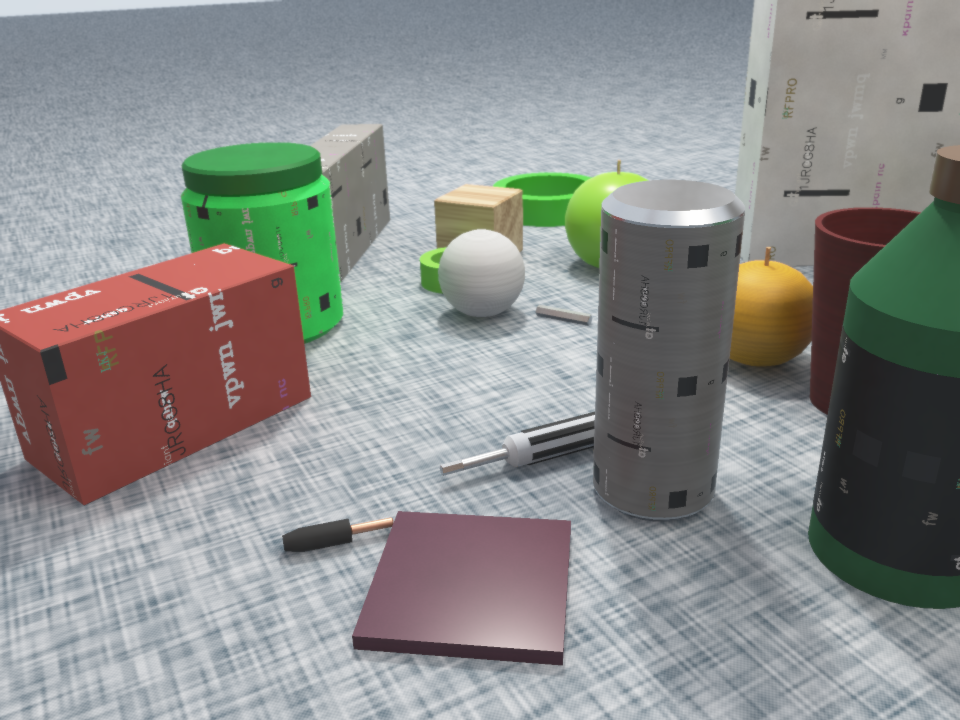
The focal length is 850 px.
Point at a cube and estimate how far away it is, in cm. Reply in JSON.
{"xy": [479, 213], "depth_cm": 62.7}
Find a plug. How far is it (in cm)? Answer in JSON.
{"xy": [329, 534], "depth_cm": 34.4}
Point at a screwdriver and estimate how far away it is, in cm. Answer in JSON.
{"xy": [535, 444], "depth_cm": 39.2}
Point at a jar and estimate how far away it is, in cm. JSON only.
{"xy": [270, 217], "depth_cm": 48.6}
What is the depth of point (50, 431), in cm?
37.5
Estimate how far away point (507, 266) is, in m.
0.531
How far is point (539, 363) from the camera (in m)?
0.497
